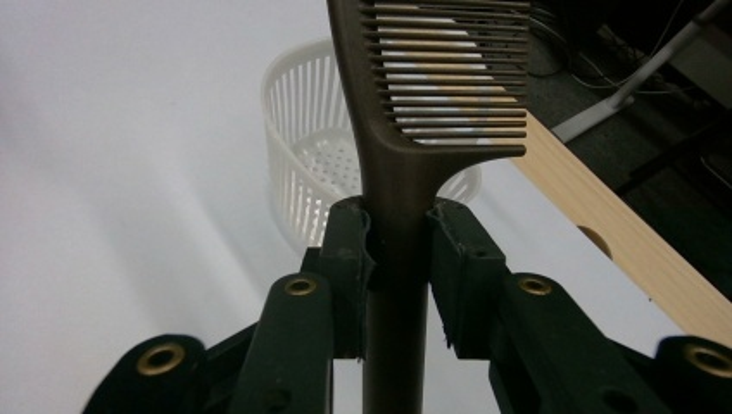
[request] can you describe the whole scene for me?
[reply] a black gripper is holding a dark comb by its handle above a white surface. behind the comb there's a white slotted plastic basket. a wooden table edge runs down the right side, with a dark floor and some cables beyond it.
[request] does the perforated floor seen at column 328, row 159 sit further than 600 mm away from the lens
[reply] no
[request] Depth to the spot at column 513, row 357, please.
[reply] 67 mm
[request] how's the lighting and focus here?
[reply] a bit dim, slightly soft focus
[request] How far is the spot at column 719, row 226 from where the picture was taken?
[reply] 1217 mm
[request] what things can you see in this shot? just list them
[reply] comb, white plastic basket, black gripper, table, cables
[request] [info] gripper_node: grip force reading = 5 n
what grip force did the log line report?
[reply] the log reported a grip force of 5 n.
